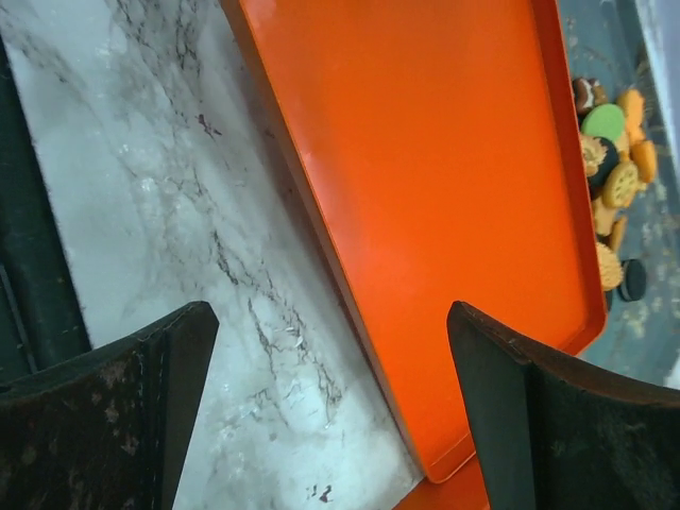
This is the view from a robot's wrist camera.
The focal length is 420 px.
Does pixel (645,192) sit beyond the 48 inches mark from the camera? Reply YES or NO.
NO
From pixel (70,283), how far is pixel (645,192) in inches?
They're about 22.9 inches apart.
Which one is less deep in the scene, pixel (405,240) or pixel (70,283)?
Pixel (70,283) is closer to the camera.
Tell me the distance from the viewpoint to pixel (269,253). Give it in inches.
The depth is 9.2 inches.
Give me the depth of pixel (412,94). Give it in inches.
It's 9.0 inches away.
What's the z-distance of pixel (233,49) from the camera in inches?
Roughly 8.8 inches.
